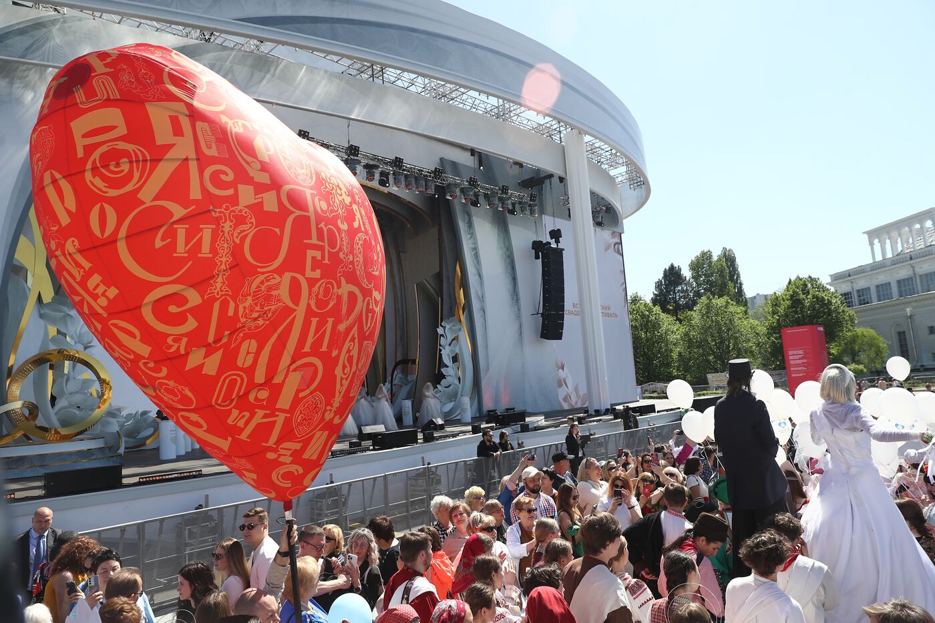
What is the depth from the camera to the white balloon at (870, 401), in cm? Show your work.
Edges: (874, 387), (874, 417)
Physical size parallel to the image plane ≈ 33.2 cm
Apparent size = 417 − 387 = 30 px
Focal length ≈ 650 px
Distance = focal length × physical size / apparent size = 650 × 33.2 / 30 = 719.3 cm
